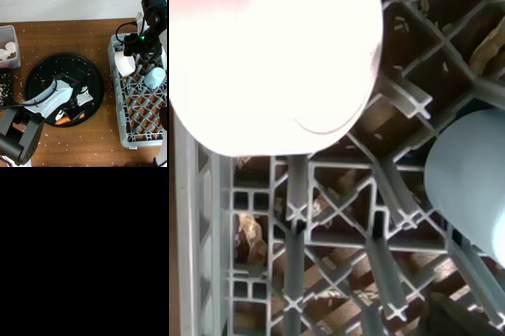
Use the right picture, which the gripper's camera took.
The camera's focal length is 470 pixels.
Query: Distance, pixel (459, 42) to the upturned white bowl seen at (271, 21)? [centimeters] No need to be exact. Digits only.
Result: 16
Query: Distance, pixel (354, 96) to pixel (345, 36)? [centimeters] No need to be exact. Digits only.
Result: 3
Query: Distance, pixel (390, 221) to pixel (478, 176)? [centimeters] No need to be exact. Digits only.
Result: 9
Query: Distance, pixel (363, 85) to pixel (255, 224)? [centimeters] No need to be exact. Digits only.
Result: 14
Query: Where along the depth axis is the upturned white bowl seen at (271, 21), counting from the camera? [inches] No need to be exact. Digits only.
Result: 7
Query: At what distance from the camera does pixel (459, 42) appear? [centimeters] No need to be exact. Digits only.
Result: 30
